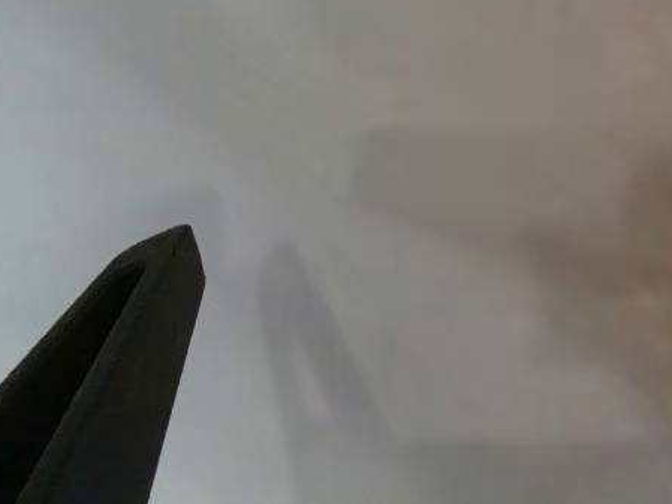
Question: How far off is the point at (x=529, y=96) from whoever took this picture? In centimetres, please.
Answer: 14.8

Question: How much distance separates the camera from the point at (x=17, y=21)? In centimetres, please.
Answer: 14.3

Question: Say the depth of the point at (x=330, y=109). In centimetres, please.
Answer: 14.8

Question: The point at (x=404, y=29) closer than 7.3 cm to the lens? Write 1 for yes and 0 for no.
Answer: 0

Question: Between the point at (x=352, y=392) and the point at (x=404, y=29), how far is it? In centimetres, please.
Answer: 6.4

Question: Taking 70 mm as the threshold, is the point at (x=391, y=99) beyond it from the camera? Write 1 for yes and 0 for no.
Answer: 1

